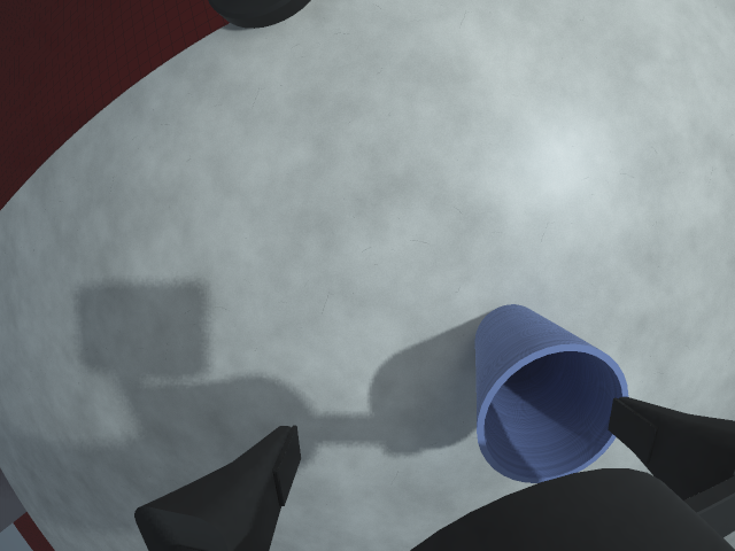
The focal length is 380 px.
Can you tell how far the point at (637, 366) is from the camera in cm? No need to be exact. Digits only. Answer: 23
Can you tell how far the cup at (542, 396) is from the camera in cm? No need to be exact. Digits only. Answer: 20
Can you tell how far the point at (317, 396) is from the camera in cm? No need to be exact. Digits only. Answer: 27
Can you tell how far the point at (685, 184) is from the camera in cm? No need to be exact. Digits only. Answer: 20
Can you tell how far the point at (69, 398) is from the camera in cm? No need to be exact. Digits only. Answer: 33
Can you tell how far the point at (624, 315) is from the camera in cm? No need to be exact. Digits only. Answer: 22
